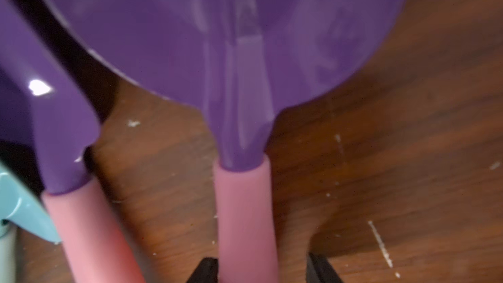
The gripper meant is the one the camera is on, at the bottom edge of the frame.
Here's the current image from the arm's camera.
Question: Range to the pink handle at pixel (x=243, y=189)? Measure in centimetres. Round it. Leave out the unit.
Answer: 7

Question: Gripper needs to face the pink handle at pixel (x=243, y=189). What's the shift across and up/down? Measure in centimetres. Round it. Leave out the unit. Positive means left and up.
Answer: (0, 4)

